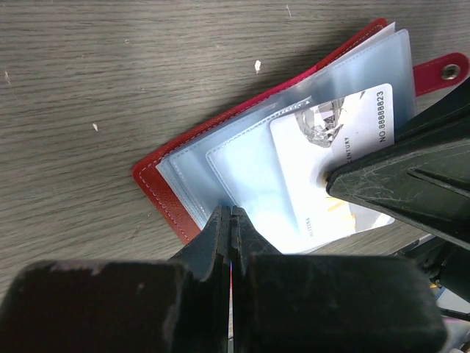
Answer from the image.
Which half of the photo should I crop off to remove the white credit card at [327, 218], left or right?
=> right
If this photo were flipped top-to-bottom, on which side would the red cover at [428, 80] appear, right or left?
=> right
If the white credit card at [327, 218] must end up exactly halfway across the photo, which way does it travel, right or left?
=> left
